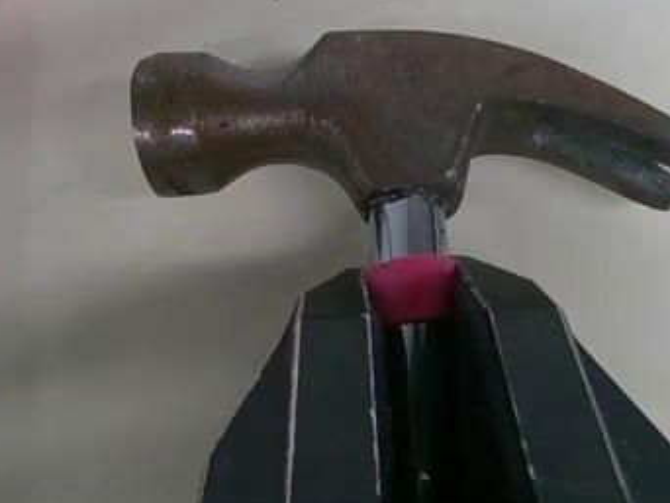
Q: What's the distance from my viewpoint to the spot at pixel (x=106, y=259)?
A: 11.9cm
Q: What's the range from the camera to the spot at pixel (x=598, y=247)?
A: 11.8cm
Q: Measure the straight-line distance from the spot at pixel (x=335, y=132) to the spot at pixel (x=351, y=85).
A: 0.7cm
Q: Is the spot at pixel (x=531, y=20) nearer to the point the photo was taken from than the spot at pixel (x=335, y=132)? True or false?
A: False
